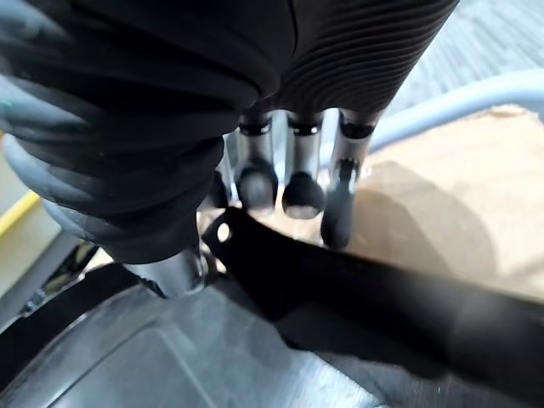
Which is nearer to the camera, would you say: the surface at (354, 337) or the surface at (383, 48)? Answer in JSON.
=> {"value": "surface at (383, 48)"}
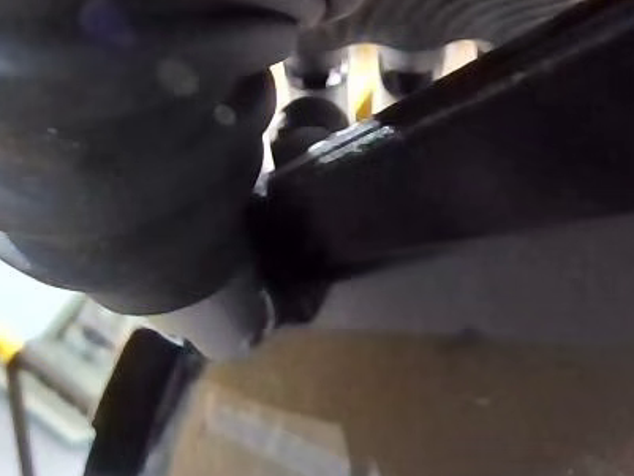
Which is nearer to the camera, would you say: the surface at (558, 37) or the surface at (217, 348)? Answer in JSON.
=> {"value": "surface at (558, 37)"}
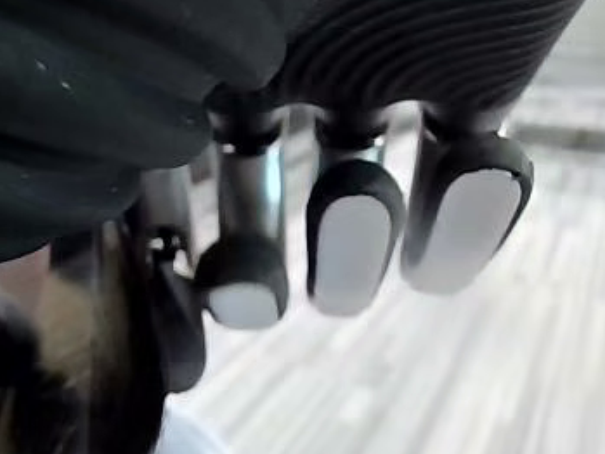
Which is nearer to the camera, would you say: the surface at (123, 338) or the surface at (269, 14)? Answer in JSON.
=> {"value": "surface at (269, 14)"}
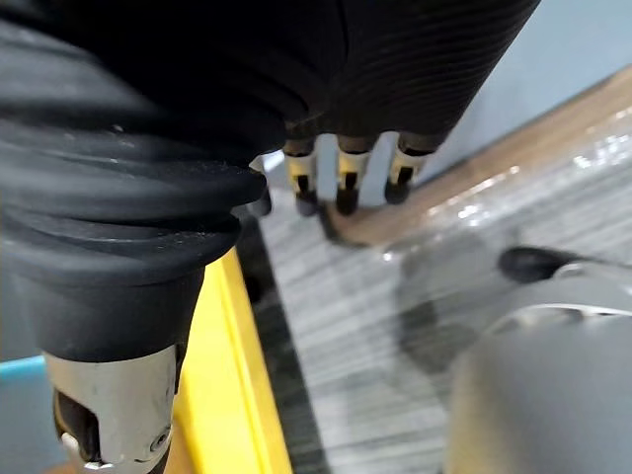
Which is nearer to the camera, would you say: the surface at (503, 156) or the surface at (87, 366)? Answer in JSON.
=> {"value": "surface at (87, 366)"}
